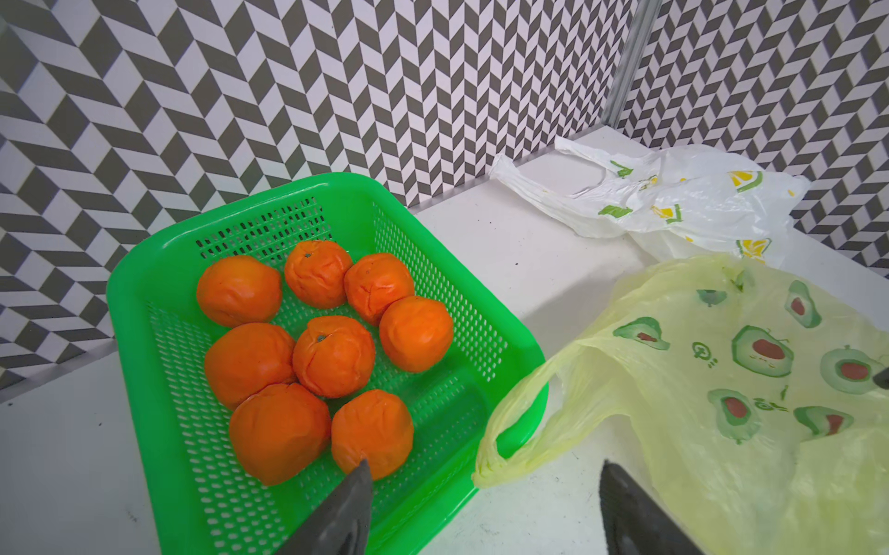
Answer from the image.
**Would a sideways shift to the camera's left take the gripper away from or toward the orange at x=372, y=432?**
Toward.

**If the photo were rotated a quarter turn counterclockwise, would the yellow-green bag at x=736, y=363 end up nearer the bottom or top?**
Top.

